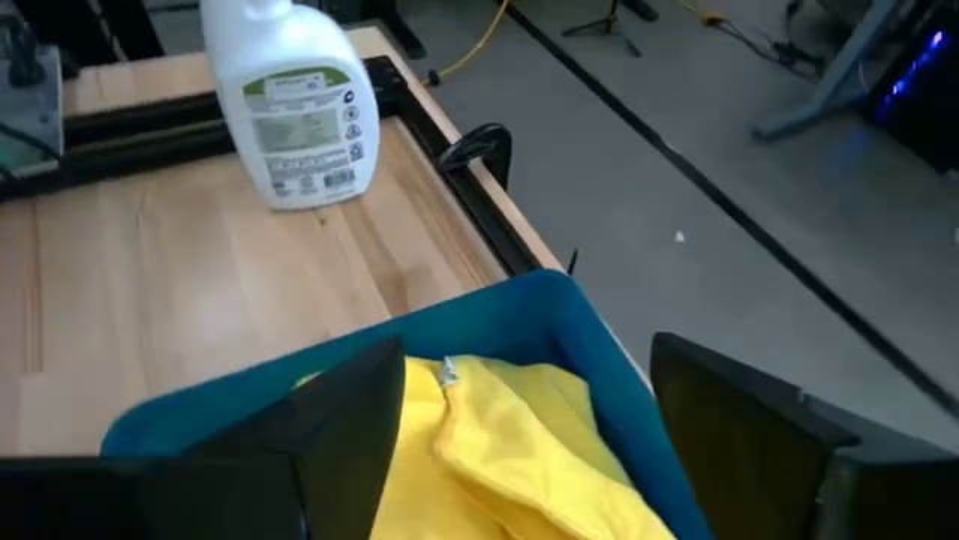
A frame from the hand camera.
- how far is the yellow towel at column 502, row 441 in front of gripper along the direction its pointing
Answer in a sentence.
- Along where the gripper points, the separation between its tips and the yellow towel at column 502, row 441 is 8.2 centimeters.
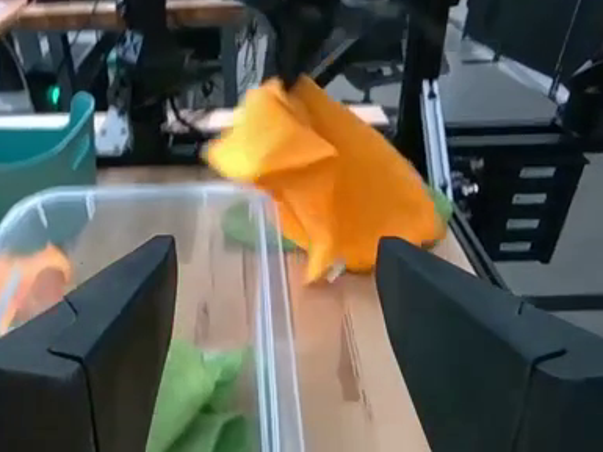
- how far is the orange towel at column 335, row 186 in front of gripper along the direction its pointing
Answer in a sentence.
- Along where the gripper points, the separation between its tips and the orange towel at column 335, row 186 is 37.9 centimeters.
